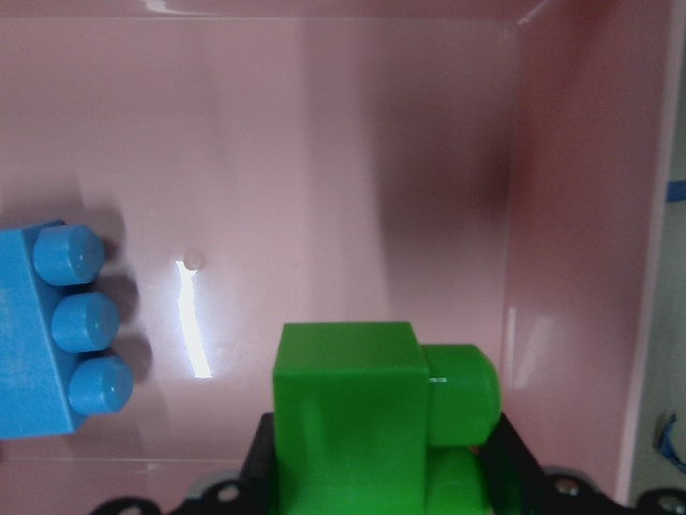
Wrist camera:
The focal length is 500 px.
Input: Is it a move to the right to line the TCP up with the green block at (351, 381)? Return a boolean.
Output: false
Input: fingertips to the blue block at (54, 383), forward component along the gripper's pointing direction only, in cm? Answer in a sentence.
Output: In the gripper's forward direction, the gap from the tips to the blue block at (54, 383) measures 5.5 cm.
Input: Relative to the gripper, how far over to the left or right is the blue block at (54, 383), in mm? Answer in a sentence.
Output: The horizontal offset in the image from the tool tip to the blue block at (54, 383) is 138 mm left.
